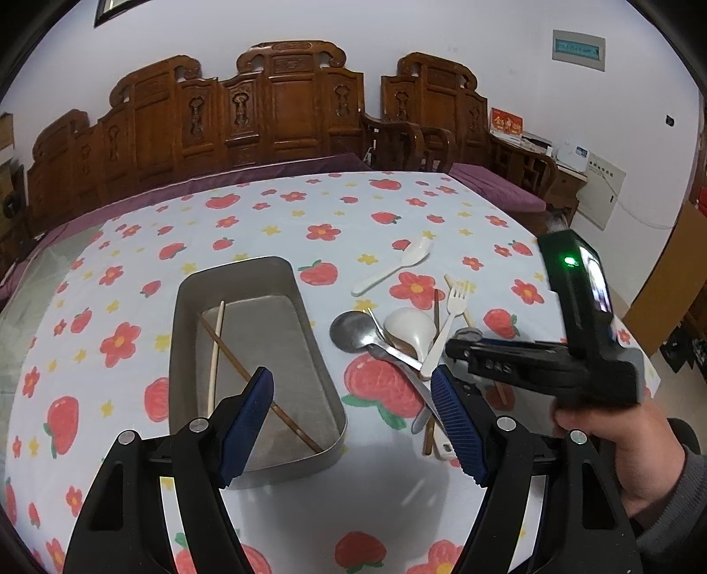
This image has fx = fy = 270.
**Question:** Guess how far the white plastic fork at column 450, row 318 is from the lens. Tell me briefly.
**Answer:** 0.293 m or so.

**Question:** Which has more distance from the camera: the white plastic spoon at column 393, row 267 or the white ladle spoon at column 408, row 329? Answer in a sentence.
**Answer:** The white plastic spoon is further.

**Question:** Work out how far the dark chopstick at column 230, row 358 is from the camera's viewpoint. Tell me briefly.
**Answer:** 0.239 m from the camera.

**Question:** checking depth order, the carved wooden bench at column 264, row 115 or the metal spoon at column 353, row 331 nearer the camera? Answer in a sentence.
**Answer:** I'd say the metal spoon.

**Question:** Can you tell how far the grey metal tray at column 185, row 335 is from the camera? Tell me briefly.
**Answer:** Depth: 0.225 m.

